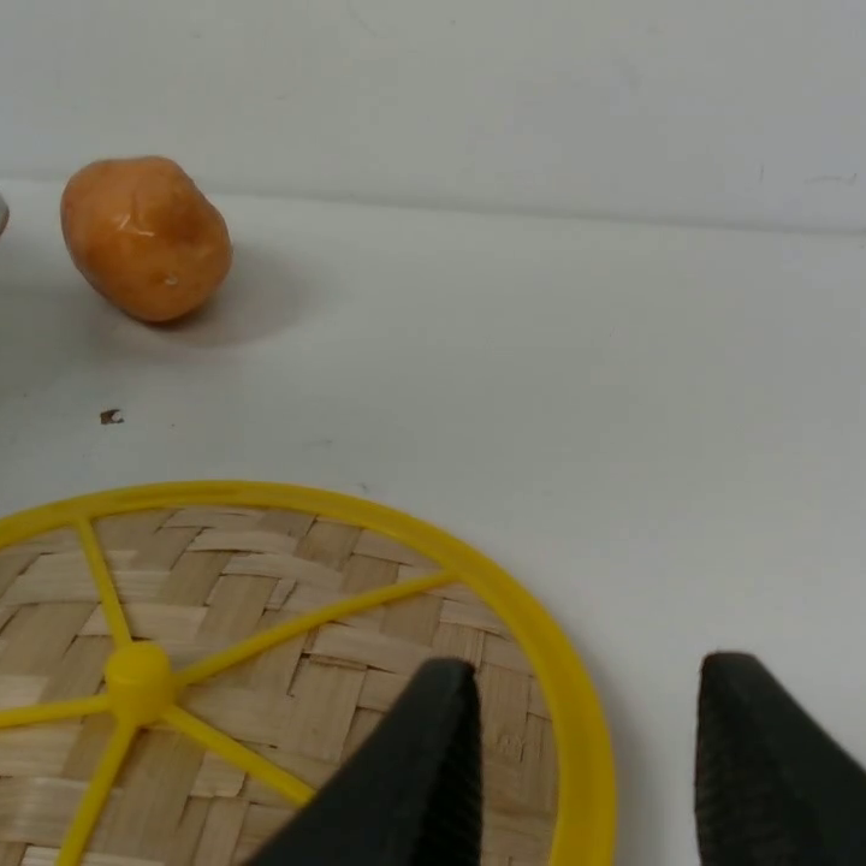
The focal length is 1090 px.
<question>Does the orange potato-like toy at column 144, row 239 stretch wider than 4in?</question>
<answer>No.</answer>
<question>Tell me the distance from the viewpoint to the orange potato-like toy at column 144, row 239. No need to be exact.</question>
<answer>42cm.</answer>
